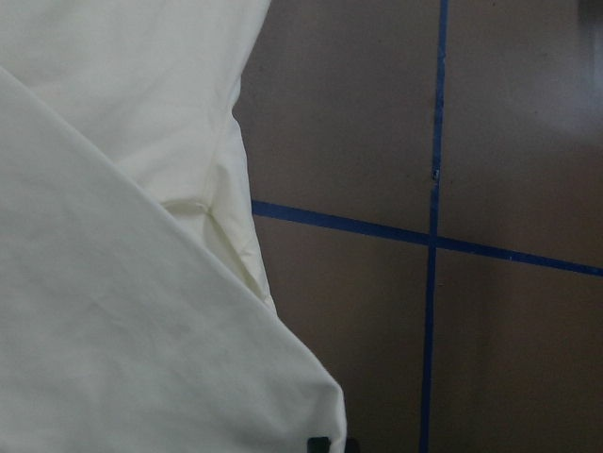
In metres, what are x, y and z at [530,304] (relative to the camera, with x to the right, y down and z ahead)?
(0.244, 0.080, 0.467)

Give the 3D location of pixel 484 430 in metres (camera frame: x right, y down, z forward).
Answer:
(0.174, 0.192, 0.417)

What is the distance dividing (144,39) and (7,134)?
0.103 metres

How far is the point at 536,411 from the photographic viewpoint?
1.506ft

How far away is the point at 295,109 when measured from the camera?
0.334 meters

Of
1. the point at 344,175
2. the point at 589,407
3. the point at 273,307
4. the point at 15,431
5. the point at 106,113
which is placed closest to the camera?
the point at 15,431

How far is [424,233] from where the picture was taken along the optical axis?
0.394 m

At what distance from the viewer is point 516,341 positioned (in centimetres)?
45.0

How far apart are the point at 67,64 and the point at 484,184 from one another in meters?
0.374

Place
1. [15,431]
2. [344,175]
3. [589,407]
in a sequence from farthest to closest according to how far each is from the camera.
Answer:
1. [589,407]
2. [344,175]
3. [15,431]

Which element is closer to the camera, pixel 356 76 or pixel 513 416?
pixel 356 76

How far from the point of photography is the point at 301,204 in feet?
1.085

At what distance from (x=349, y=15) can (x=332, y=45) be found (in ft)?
0.116

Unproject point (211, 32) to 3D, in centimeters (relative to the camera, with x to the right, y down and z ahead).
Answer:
(-6.1, -13.3, 29.8)

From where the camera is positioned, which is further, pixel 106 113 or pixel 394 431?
pixel 394 431

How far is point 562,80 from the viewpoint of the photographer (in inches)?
20.71

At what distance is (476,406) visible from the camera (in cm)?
41.3

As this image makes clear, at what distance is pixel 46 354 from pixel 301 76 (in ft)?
0.826

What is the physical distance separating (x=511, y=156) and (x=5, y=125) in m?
0.446

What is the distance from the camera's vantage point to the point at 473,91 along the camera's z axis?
44.2 cm

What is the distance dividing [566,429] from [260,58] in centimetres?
50.3

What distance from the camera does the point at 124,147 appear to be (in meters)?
0.263

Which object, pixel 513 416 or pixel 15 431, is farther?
pixel 513 416
